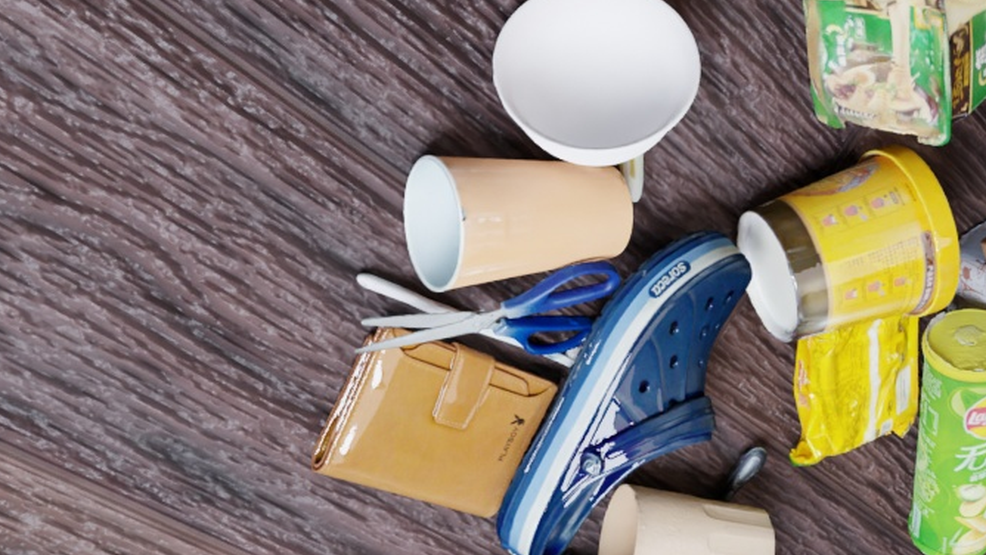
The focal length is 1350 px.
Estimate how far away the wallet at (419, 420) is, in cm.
86.2
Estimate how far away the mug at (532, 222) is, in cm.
81.2
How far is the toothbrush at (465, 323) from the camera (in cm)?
85.7
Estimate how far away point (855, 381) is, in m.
0.985
